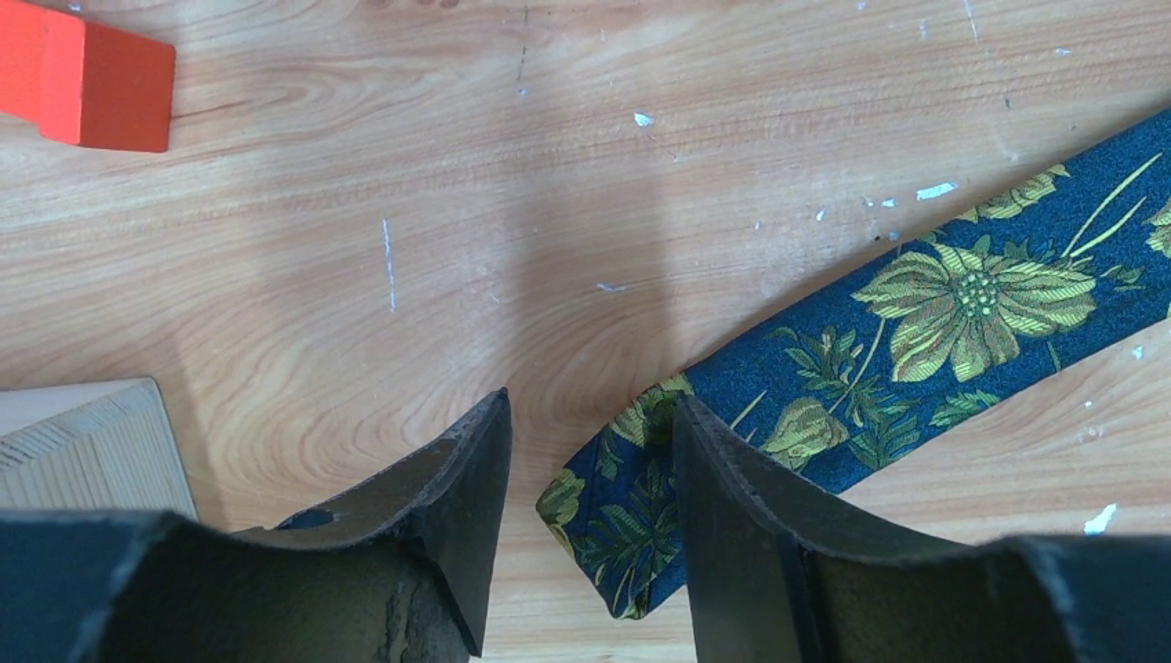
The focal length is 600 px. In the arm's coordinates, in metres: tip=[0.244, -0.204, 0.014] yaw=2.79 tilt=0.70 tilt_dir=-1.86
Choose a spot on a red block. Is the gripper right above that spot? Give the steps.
Red block: pixel (87, 75)
Going straight down, the gripper lands at: (591, 400)
Offset right in the picture ≈ -0.102 m
Offset up in the picture ≈ 0.073 m
Picture right, in the arm's axes = (cos(yaw), sin(yaw)) = (cos(2.79), sin(2.79)) = (-0.939, 0.344)
Picture up, in the arm's axes = (-sin(yaw), cos(yaw)) = (-0.344, -0.939)
Move = offset right · picture right + offset up · picture up = -0.102 · (-0.939, 0.344) + 0.073 · (-0.344, -0.939) = (0.071, -0.104) m
New position = tip + move = (0.244, -0.204) + (0.071, -0.104) = (0.315, -0.308) m
Distance to move = √(0.071² + (-0.104)²) = 0.126 m
Lined up (within 0.02 m)? 0.126 ≥ 0.02, so no
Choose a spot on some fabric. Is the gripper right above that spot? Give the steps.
Fabric: pixel (1034, 282)
Going straight down, the gripper lands at: (591, 400)
Offset right in the picture ≈ 0.101 m
Offset up in the picture ≈ 0.034 m
Picture right, in the arm's axes = (cos(yaw), sin(yaw)) = (cos(2.79), sin(2.79)) = (-0.939, 0.344)
Picture up, in the arm's axes = (-sin(yaw), cos(yaw)) = (-0.344, -0.939)
Move = offset right · picture right + offset up · picture up = 0.101 · (-0.939, 0.344) + 0.034 · (-0.344, -0.939) = (-0.107, 0.003) m
New position = tip + move = (0.244, -0.204) + (-0.107, 0.003) = (0.137, -0.201) m
Distance to move = √((-0.107)² + 0.003²) = 0.107 m
Lined up (within 0.02 m)? 0.107 ≥ 0.02, so no
